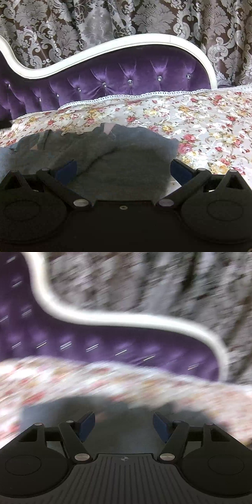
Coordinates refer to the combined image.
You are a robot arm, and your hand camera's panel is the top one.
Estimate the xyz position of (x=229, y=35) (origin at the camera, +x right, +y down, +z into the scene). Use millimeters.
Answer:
(357, -313, 325)

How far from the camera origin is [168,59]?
1.325 feet

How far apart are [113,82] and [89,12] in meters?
0.26

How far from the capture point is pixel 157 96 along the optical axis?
0.40m

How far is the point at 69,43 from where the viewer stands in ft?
1.41

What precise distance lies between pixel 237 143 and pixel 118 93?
0.37m

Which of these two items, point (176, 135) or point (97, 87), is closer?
point (176, 135)

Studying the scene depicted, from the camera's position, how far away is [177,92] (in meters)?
0.43

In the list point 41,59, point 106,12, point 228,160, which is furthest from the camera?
point 41,59

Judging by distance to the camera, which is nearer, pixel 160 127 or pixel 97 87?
pixel 160 127

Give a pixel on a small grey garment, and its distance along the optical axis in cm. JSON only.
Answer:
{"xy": [122, 155], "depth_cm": 23.6}

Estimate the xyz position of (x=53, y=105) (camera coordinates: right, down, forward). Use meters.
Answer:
(-0.283, -0.080, 0.509)

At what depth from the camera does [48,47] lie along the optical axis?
0.46 meters

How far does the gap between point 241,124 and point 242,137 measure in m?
0.05

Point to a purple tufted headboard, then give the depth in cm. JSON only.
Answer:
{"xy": [122, 81], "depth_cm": 44.3}

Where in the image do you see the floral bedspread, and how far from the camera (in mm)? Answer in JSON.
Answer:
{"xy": [219, 126], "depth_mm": 261}

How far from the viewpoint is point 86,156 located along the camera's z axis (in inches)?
9.77

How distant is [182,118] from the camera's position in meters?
0.31

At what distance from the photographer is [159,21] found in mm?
369

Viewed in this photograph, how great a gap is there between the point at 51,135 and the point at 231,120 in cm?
43.7
